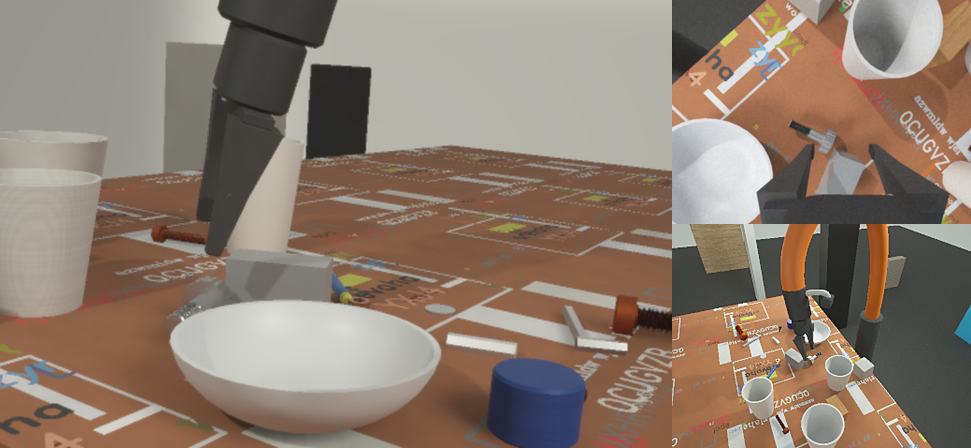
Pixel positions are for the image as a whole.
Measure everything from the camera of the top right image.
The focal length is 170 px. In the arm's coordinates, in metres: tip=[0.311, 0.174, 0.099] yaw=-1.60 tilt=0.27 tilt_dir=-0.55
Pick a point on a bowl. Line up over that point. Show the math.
Bowl: at (707, 176)
Going straight down, the gripper lands at: (833, 138)
Error right in the image ≈ -0.148 m
Error up in the image ≈ -0.040 m
Image right, in the arm's axes = (cos(yaw), sin(yaw)) = (cos(-1.60), sin(-1.60)) = (-0.029, -1.000)
Image up, in the arm's axes = (-sin(yaw), cos(yaw)) = (1.000, -0.029)
Move = error right × image right + error up × image up = -0.148 × (-0.029, -1.000) + (-0.040) × (1.000, -0.029) = (-0.036, 0.149) m
New position = tip + move = (0.311, 0.174) + (-0.036, 0.149) = (0.275, 0.323) m
Length of the move = √((-0.036)² + 0.149²) = 0.153 m
Lined up before the move (within 0.02 m)? 0.153 ≥ 0.02, so no
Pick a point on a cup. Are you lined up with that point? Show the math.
Cup: at (891, 35)
Going straight down, the gripper lands at: (833, 138)
Error right in the image ≈ 0.059 m
Error up in the image ≈ 0.114 m
Image right, in the arm's axes = (cos(yaw), sin(yaw)) = (cos(-1.60), sin(-1.60)) = (-0.029, -1.000)
Image up, in the arm's axes = (-sin(yaw), cos(yaw)) = (1.000, -0.029)
Move = error right × image right + error up × image up = 0.059 × (-0.029, -1.000) + 0.114 × (1.000, -0.029) = (0.112, -0.062) m
New position = tip + move = (0.311, 0.174) + (0.112, -0.062) = (0.423, 0.112) m
Length of the move = √(0.112² + (-0.062)²) = 0.128 m
Lined up (within 0.02 m)? 0.128 ≥ 0.02, so no
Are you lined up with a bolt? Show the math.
Bolt: at (816, 135)
Going straight down, the gripper lands at: (833, 138)
Error right in the image ≈ -0.022 m
Error up in the image ≈ 0.007 m
Image right, in the arm's axes = (cos(yaw), sin(yaw)) = (cos(-1.60), sin(-1.60)) = (-0.029, -1.000)
Image up, in the arm's axes = (-sin(yaw), cos(yaw)) = (1.000, -0.029)
Move = error right × image right + error up × image up = -0.022 × (-0.029, -1.000) + 0.007 × (1.000, -0.029) = (0.008, 0.022) m
New position = tip + move = (0.311, 0.174) + (0.008, 0.022) = (0.319, 0.196) m
Length of the move = √(0.008² + 0.022²) = 0.023 m
Lined up (within 0.02 m)? 0.023 ≥ 0.02, so no
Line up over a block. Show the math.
Block: at (840, 173)
Going straight down, the gripper lands at: (833, 138)
Error right in the image ≈ 0.002 m
Error up in the image ≈ -0.031 m
Image right, in the arm's axes = (cos(yaw), sin(yaw)) = (cos(-1.60), sin(-1.60)) = (-0.029, -1.000)
Image up, in the arm's axes = (-sin(yaw), cos(yaw)) = (1.000, -0.029)
Move = error right × image right + error up × image up = 0.002 × (-0.029, -1.000) + (-0.031) × (1.000, -0.029) = (-0.031, -0.001) m
New position = tip + move = (0.311, 0.174) + (-0.031, -0.001) = (0.280, 0.173) m
Length of the move = √((-0.031)² + (-0.001)²) = 0.031 m
Lined up before the move (within 0.02 m)? 0.031 ≥ 0.02, so no
